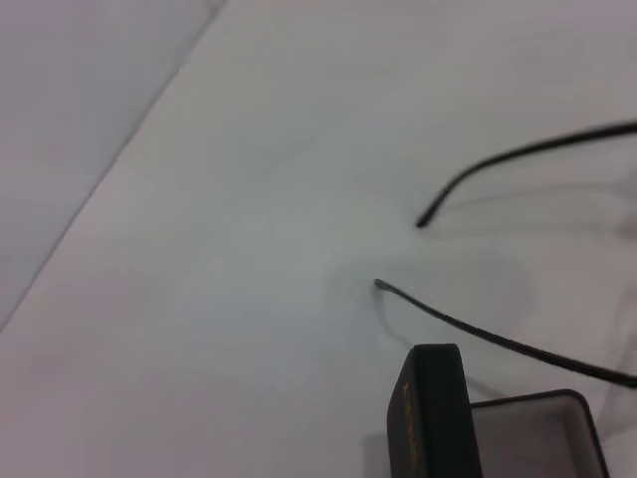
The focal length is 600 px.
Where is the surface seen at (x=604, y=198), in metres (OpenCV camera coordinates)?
(0.168, -0.025, 0.352)

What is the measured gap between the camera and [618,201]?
0.349 metres

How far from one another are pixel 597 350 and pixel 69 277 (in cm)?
32.0

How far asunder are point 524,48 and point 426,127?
0.294 feet

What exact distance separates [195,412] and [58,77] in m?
0.226

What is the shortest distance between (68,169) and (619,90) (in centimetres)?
36.2

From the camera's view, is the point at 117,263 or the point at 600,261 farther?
the point at 117,263

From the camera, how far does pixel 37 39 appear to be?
362mm

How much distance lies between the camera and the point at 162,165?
1.400 feet

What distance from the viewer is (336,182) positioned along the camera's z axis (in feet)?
1.282

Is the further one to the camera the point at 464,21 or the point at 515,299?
the point at 464,21

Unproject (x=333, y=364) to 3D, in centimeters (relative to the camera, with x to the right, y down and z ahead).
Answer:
(1.2, 6.9, 34.1)

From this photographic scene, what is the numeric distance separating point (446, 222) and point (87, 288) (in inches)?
9.13

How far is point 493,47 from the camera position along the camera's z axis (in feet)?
1.353

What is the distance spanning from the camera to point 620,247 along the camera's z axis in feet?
1.096

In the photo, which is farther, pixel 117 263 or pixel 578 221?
pixel 117 263

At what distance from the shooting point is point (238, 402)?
1.133 ft

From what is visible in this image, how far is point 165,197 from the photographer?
411 mm

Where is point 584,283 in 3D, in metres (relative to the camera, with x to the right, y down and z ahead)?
(0.146, 0.022, 0.327)

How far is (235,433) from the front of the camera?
13.29 inches

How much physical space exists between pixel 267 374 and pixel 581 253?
18.8 centimetres
